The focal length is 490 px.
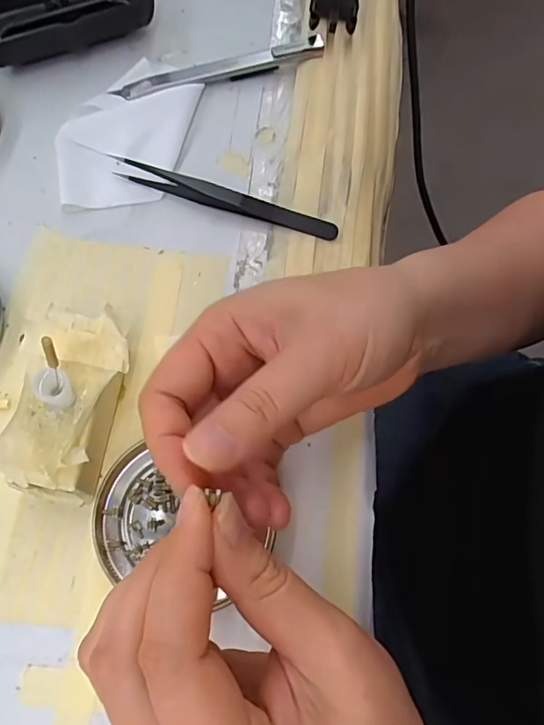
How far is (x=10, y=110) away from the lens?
29.7cm

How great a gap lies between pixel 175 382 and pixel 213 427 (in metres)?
0.03

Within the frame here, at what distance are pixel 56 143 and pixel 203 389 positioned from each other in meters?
0.20

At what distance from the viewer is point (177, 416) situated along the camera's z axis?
16.8 cm

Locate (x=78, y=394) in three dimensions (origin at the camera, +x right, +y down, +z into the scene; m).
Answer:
(-0.084, 0.014, 0.205)

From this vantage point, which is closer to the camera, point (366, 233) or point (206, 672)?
point (206, 672)

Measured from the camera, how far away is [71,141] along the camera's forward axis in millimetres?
291

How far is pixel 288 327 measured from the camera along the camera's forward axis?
0.18 m

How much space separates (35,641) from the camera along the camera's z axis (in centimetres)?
19.7

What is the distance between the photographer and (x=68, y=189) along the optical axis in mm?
279

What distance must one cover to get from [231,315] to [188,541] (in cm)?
8.5

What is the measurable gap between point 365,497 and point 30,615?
160mm

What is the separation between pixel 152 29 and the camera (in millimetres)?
331

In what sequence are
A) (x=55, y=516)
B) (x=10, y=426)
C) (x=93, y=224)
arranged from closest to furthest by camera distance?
(x=10, y=426)
(x=55, y=516)
(x=93, y=224)

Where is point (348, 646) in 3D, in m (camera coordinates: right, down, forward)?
(0.021, 0.082, 0.139)

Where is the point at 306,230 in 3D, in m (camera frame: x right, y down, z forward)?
(0.017, -0.072, 0.284)

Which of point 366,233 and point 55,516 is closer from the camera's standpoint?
point 55,516

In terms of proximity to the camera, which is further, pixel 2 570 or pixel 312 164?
pixel 312 164

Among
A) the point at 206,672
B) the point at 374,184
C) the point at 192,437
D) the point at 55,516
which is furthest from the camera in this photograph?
the point at 374,184

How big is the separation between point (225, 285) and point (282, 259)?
0.04 metres

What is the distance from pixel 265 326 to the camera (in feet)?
0.59

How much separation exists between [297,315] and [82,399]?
100 mm

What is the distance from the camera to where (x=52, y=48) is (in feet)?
0.99
